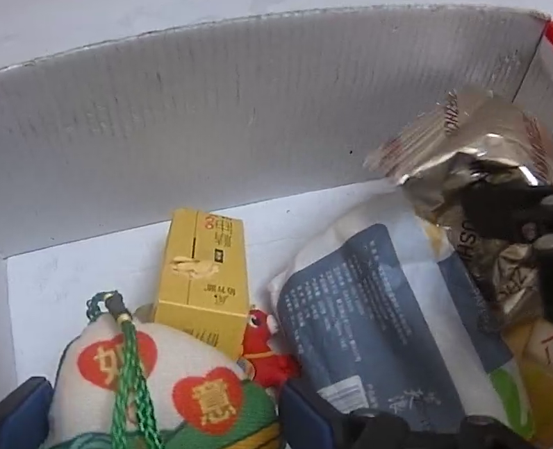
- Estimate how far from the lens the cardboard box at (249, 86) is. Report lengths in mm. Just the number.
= 199
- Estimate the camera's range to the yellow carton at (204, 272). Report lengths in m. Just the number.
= 0.178
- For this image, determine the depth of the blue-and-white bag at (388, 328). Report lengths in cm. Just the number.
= 18.0
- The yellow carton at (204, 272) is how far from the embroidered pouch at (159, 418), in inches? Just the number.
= 2.5
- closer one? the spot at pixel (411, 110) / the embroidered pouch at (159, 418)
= embroidered pouch at (159, 418)
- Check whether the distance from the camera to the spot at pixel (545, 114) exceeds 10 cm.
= yes
